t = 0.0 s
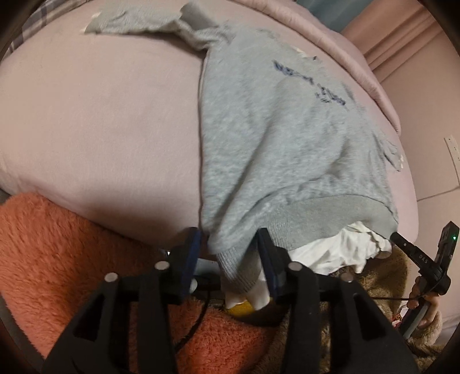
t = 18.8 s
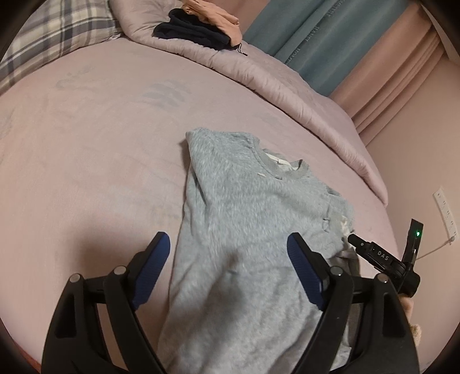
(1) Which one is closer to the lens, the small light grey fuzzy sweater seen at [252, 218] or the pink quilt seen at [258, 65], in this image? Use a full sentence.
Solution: Depth-wise, of the small light grey fuzzy sweater seen at [252, 218] and the pink quilt seen at [258, 65], the nearer is the small light grey fuzzy sweater.
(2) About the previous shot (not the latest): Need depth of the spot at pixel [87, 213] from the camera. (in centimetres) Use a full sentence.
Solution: As far as I can tell, the spot at pixel [87, 213] is 8.9 cm from the camera.
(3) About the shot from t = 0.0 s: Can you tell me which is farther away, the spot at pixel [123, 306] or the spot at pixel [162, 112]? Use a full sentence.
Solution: Between the spot at pixel [162, 112] and the spot at pixel [123, 306], the one that lies farther from the camera is the spot at pixel [162, 112].
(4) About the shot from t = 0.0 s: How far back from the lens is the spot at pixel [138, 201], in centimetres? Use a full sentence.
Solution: The distance from the camera to the spot at pixel [138, 201] comes out to 10.4 cm.
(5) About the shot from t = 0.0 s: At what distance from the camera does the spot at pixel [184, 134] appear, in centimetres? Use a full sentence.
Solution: The spot at pixel [184, 134] appears at a camera distance of 13.1 cm.
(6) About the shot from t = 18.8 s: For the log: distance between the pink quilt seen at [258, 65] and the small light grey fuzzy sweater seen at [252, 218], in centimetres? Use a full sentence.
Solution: A string stretched from the pink quilt seen at [258, 65] to the small light grey fuzzy sweater seen at [252, 218] would measure 55.9 cm.
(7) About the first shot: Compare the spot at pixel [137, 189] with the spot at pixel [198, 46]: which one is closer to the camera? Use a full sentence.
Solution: Checking the spot at pixel [137, 189] against the spot at pixel [198, 46], the one with less depth is the spot at pixel [137, 189].
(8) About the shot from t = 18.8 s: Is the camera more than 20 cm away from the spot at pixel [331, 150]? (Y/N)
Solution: Y
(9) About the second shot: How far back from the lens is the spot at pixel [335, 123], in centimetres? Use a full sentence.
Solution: The spot at pixel [335, 123] has a depth from the camera of 72.2 cm.
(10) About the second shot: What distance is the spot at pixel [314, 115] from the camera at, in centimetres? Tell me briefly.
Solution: The depth of the spot at pixel [314, 115] is 54.0 cm.
